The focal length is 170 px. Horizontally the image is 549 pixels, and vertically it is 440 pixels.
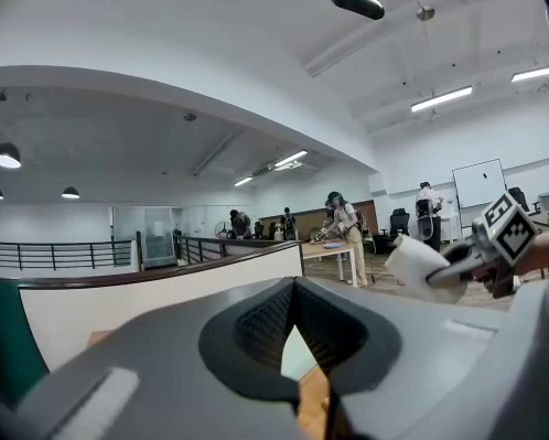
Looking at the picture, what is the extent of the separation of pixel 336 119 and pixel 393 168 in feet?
8.07

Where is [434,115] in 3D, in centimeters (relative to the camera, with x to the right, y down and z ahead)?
(362.0, -232.4, 227.2)

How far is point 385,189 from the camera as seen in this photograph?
3.83 meters

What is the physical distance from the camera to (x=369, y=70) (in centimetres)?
198.5

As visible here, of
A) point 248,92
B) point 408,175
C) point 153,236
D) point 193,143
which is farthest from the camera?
point 153,236

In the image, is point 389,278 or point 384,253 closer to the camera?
point 389,278

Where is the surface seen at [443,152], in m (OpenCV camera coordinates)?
(4.162, -1.565, 2.643)

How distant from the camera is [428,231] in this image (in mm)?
2395

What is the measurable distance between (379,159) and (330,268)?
10.815ft

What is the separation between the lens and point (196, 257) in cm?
429.4

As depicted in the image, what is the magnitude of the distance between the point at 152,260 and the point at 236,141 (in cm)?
541.5

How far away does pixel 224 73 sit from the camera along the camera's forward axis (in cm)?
113.1

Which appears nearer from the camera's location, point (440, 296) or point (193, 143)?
point (440, 296)

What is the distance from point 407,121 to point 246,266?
504.4 centimetres

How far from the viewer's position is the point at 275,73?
156.5cm

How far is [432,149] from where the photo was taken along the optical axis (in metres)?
2.83

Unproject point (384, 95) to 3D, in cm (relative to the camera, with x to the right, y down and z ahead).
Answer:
(240.8, -277.6, 259.4)

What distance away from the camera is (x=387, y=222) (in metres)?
3.98

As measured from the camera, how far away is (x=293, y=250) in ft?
4.70

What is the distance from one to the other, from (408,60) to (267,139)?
3844 millimetres

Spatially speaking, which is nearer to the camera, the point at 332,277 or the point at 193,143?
the point at 332,277

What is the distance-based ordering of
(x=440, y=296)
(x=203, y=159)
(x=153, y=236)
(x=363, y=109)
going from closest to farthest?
(x=440, y=296) → (x=363, y=109) → (x=203, y=159) → (x=153, y=236)

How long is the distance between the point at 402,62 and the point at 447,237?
402.7cm
